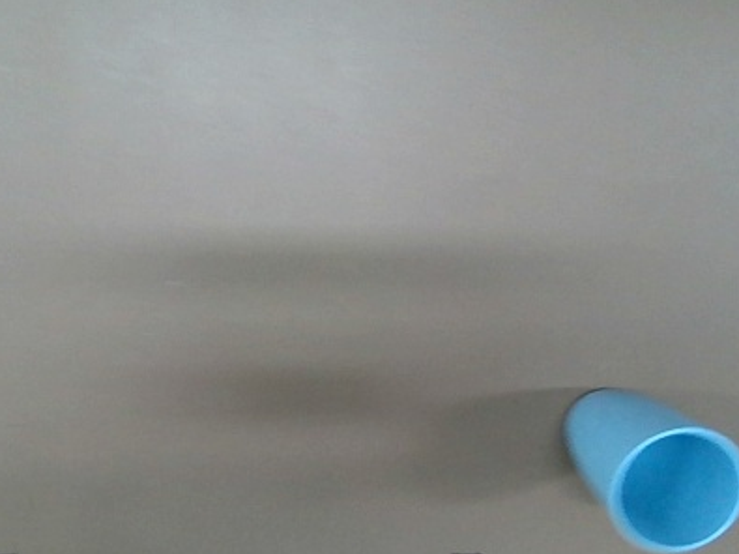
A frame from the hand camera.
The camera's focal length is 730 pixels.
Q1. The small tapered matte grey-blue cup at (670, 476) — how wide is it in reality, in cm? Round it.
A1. 8

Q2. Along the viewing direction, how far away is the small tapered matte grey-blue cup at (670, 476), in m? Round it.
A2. 0.46

